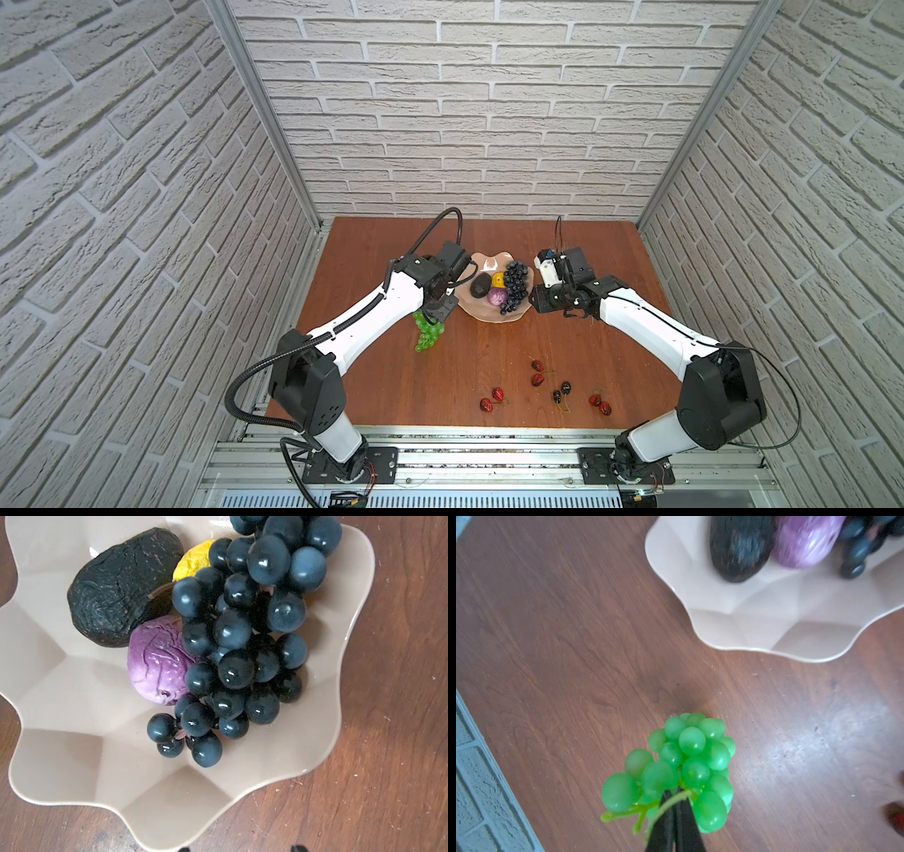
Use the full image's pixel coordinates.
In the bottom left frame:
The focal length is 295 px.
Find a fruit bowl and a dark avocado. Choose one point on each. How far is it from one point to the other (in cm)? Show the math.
Fruit bowl: at (66, 753), depth ≈ 20.2 cm
Dark avocado: at (122, 587), depth ≈ 18.9 cm
Offset across the image ≈ 11.0 cm
Depth offset = 20.2 - 18.9 = 1.3 cm
Straight-line distance = sqrt(offset across the image^2 + depth offset^2) = sqrt(11.0^2 + 1.3^2) = 11.1 cm
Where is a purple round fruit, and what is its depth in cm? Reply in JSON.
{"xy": [157, 662], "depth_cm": 17.8}
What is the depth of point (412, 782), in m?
0.198
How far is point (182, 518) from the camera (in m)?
0.219
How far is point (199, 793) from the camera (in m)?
0.176
